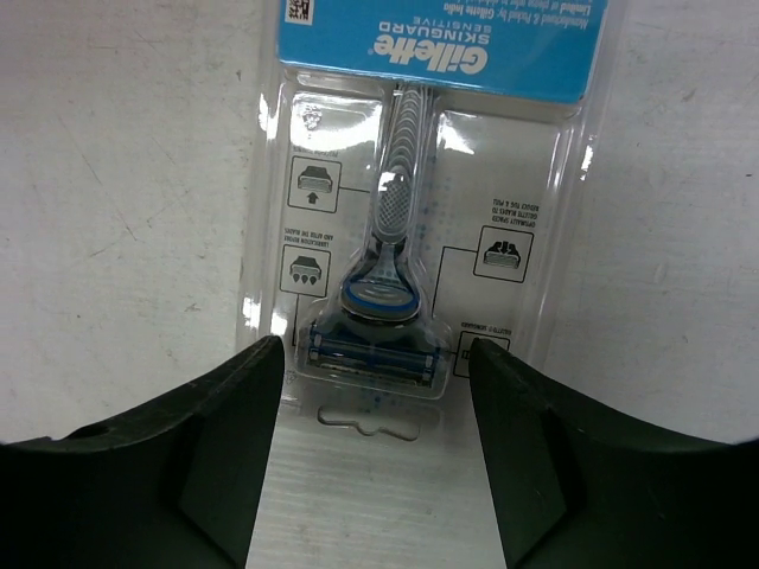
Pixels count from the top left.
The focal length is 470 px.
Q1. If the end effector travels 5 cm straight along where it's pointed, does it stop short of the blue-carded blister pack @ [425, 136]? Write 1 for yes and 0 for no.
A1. 0

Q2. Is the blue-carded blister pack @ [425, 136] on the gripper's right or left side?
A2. right

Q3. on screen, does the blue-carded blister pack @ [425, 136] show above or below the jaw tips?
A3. above

